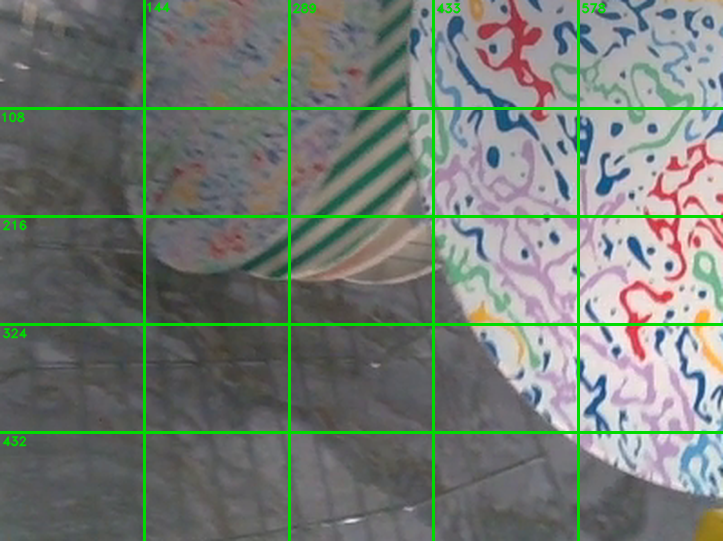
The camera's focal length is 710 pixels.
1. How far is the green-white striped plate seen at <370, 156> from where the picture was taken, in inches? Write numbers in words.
Seventeen inches.
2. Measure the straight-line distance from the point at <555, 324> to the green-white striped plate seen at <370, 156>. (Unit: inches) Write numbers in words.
Nine inches.
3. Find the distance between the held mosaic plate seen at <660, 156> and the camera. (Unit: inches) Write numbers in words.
Nine inches.
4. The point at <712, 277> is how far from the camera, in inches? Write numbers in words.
Nine inches.
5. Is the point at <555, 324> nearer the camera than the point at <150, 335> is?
Yes.
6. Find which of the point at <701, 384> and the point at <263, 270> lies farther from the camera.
The point at <263, 270>.
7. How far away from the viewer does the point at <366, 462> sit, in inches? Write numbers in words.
Twenty inches.
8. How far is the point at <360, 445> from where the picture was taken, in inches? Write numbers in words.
Twenty-one inches.
